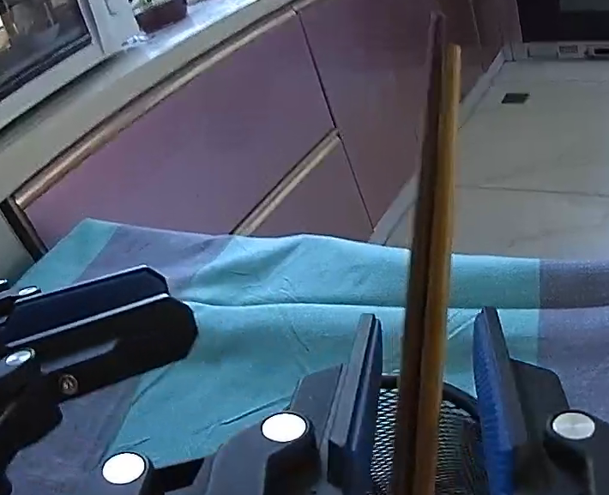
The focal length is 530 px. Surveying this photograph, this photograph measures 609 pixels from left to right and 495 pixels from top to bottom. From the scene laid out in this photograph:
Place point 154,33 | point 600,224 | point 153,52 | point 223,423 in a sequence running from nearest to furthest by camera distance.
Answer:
point 223,423 < point 153,52 < point 154,33 < point 600,224

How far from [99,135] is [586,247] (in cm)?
112.4

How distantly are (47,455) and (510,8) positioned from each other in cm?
231.9

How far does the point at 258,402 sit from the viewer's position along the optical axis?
0.280 metres

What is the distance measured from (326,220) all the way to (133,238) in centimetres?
74.4

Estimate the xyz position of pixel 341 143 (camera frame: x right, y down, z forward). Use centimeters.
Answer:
(8.6, -24.5, 123.0)

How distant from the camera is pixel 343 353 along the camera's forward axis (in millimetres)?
281

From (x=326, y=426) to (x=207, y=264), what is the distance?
0.317 meters

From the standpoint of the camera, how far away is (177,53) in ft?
2.707

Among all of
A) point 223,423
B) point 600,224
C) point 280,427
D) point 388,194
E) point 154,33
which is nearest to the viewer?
point 280,427

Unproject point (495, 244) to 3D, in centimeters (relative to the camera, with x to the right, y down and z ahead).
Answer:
(50.1, -0.5, 132.7)

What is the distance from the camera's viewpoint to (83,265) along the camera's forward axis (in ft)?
1.557

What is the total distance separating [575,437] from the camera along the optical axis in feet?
0.220

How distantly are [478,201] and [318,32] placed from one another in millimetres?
706

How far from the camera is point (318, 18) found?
110.8 centimetres

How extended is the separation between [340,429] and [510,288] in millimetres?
212

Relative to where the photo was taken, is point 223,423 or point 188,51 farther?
point 188,51

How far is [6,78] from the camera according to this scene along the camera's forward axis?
759 mm

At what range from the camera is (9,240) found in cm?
57.5

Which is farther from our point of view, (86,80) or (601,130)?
(601,130)

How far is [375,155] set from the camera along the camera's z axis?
1.383 metres

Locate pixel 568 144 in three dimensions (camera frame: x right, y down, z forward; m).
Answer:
(0.855, -0.333, 1.542)

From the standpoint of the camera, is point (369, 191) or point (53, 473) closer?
point (53, 473)
